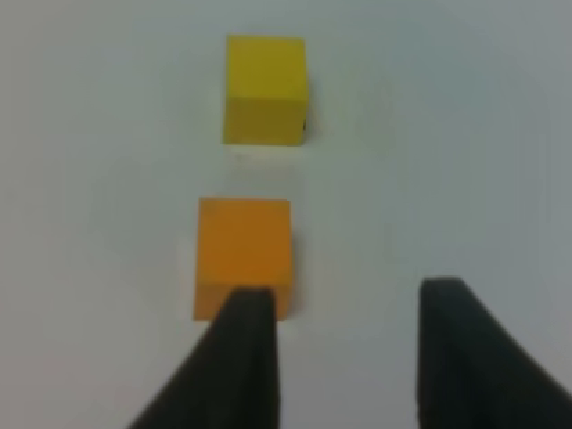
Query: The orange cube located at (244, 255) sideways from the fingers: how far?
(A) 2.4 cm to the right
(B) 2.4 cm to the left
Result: (B) 2.4 cm to the left
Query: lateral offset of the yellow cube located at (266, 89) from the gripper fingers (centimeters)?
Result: 1.6 cm to the left
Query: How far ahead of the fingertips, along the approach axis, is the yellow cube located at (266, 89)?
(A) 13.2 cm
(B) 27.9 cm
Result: (B) 27.9 cm
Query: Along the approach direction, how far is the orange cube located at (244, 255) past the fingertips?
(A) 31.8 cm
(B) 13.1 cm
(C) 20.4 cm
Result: (C) 20.4 cm
